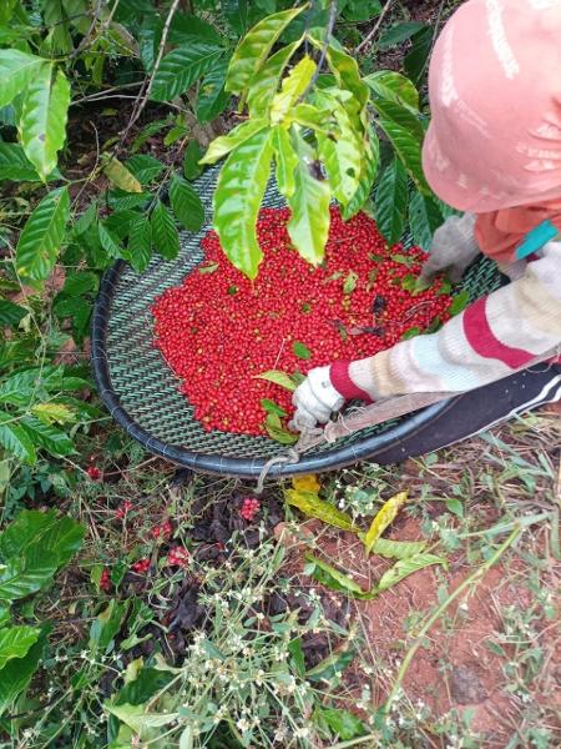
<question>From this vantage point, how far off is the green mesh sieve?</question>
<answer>158 cm</answer>
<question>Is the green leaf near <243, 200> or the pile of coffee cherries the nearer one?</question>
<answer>the green leaf</answer>
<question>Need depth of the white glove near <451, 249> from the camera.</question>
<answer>143 cm</answer>
